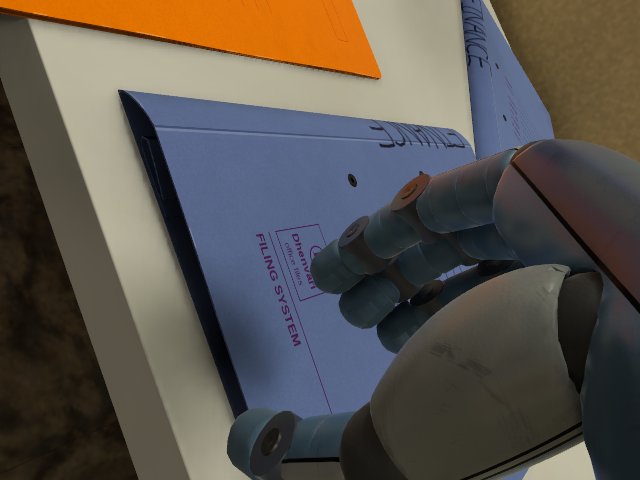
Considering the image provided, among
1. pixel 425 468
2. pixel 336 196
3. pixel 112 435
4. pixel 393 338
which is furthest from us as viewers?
pixel 112 435

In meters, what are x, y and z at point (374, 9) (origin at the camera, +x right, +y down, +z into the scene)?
(0.040, -0.171, 0.434)

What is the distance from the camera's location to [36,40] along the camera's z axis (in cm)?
18.7

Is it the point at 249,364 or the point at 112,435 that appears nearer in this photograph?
the point at 249,364

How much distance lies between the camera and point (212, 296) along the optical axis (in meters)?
0.192

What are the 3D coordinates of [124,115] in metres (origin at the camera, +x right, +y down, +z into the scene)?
(-0.068, -0.043, 0.203)

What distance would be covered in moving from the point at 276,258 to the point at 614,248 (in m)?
0.156

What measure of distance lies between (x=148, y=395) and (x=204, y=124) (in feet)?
0.326

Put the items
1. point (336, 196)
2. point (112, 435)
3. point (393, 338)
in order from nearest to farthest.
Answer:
point (393, 338) → point (336, 196) → point (112, 435)

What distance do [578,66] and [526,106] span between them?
0.151 metres

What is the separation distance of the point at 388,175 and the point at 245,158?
0.116 m

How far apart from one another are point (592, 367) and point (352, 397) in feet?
0.555

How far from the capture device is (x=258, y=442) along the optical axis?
122 mm

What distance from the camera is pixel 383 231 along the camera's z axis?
155mm

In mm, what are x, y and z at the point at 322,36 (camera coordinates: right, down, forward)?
(1, -119, 341)

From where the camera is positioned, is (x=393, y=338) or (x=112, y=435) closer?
(x=393, y=338)

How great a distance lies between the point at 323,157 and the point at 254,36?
70 millimetres

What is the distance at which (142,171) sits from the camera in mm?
200

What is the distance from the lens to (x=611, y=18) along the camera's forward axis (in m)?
0.738

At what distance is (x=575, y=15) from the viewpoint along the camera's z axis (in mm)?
760

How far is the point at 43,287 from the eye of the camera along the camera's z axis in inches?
37.77

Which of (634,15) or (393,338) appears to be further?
(634,15)

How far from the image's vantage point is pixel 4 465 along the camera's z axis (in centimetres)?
82.0
